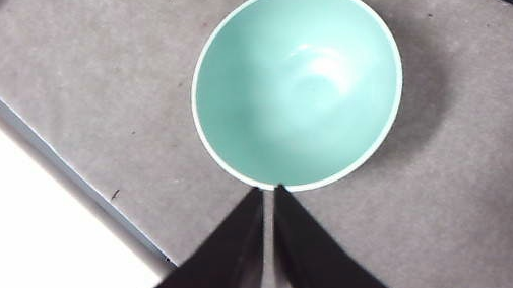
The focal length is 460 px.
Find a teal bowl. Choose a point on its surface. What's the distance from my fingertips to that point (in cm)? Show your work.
Where the fingertips would meet: at (269, 200), depth ≈ 12.3 cm
Teal bowl: at (298, 87), depth ≈ 30.3 cm
Forward = object depth - fingertip depth = 30.3 - 12.3 = 18.0 cm
Right of the fingertips ≈ 2.0 cm
Down from the fingertips ≈ -3.2 cm
Total distance = √(forward² + right² + down²) = √(18.0² + 2.0² + (-3.2)²) = 18.4 cm
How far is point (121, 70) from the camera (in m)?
0.363
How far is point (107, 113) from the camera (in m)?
0.355
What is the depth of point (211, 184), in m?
0.311
